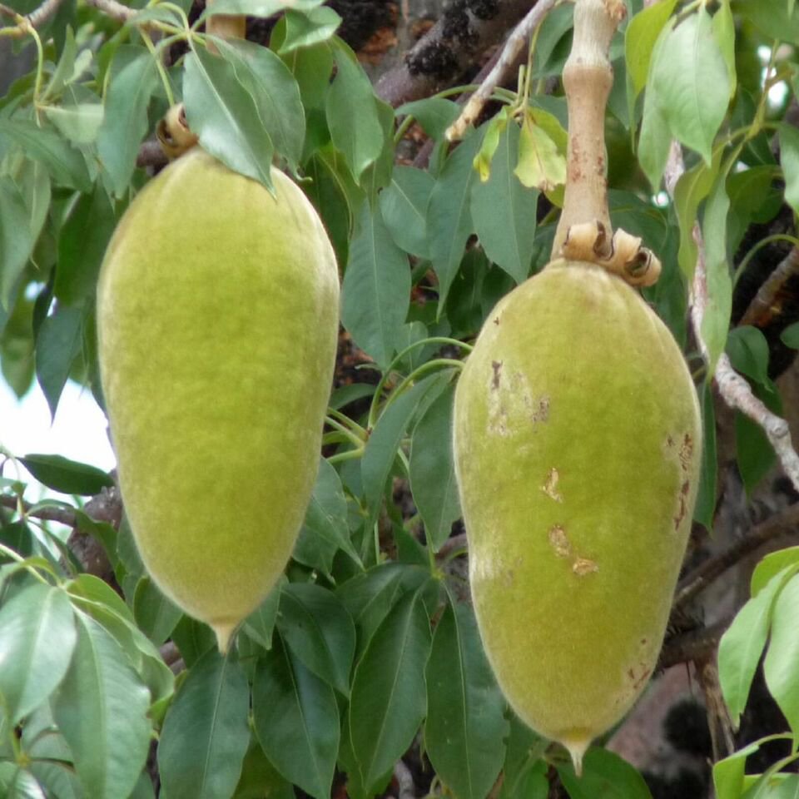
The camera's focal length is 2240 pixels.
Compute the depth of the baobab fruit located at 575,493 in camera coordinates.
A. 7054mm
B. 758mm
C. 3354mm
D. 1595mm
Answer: B.
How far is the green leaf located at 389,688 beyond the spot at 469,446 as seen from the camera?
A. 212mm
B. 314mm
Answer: B.
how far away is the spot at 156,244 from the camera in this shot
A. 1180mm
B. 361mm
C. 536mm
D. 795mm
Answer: D.
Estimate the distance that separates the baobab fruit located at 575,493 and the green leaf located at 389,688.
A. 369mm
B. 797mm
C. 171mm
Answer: A.
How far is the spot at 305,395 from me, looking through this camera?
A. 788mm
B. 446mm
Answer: A.
